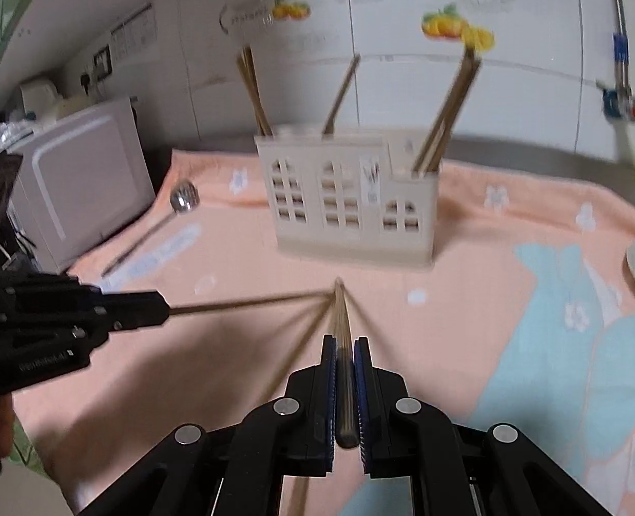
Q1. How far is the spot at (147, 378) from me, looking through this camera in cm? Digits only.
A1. 24

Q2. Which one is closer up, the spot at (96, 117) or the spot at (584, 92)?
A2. spot at (584, 92)

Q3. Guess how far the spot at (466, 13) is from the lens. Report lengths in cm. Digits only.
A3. 29

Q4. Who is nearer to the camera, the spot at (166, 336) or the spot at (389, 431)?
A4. spot at (389, 431)

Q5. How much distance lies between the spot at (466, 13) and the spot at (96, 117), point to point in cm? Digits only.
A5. 61

